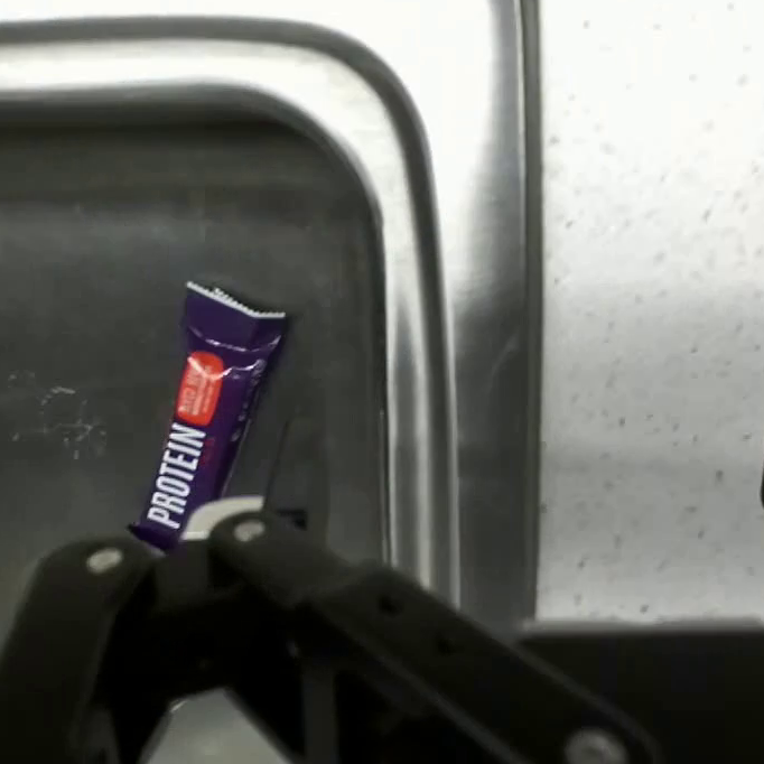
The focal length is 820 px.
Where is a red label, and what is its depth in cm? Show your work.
Pixel: (197, 398)
Endpoints: (191, 424), (208, 353)
Span in the image = √((208 - 191)² + (424 - 353)²) = 73 px
Real span ≈ 3.6 cm
Depth = focal length · real span / span in the image = 820 · 3.6 / 73 = 40.4 cm
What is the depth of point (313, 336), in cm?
40.1
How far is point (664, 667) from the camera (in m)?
0.089
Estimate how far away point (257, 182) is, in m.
0.377
